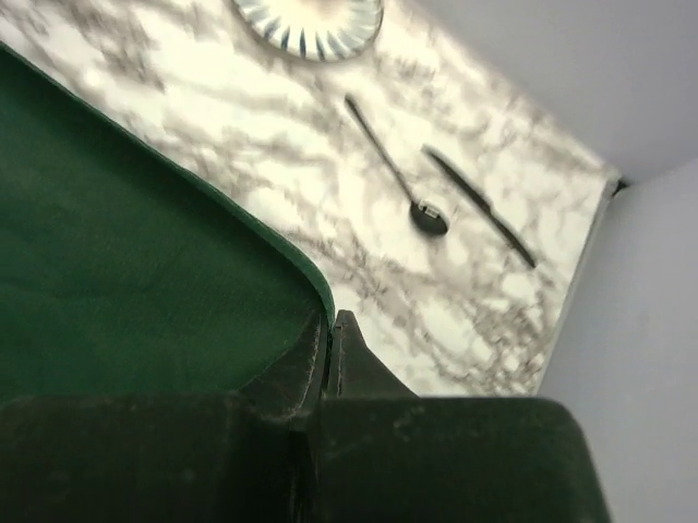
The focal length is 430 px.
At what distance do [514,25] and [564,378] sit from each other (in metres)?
0.470

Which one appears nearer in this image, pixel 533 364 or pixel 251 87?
pixel 251 87

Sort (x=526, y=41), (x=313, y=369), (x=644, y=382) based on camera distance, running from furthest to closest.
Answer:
(x=526, y=41), (x=644, y=382), (x=313, y=369)

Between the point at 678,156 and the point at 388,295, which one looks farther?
the point at 678,156

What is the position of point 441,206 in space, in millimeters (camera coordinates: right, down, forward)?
(114, -73, 546)

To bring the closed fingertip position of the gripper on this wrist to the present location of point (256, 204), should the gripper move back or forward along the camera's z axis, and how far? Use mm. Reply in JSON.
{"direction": "forward", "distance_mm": 319}

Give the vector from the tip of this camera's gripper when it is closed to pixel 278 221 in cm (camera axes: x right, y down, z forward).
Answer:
(-7.5, -6.6, 32.3)

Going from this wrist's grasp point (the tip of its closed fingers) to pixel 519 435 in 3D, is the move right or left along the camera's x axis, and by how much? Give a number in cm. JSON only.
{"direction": "right", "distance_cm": 1.9}

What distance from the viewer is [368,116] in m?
0.540

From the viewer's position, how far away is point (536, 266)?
573 millimetres

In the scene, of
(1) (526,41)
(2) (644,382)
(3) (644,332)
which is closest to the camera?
(2) (644,382)

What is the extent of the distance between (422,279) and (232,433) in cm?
48.5

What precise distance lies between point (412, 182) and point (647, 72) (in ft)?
1.063

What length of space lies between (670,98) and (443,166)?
30.0 cm

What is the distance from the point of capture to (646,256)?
55.7 cm

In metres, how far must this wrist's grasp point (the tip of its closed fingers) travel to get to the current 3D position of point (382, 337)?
0.340

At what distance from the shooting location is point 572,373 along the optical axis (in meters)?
0.540

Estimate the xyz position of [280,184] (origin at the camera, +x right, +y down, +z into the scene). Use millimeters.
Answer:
(-80, -89, 483)

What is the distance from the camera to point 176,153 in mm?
453

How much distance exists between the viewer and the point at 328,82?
53.3 cm

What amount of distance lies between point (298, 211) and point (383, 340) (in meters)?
0.173

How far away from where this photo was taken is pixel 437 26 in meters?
0.615

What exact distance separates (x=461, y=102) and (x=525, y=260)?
23.6 cm

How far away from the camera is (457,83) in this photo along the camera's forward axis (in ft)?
1.973

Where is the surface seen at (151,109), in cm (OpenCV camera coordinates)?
(-21.5, -16.5, 45.4)

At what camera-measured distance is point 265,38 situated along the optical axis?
51.0 centimetres
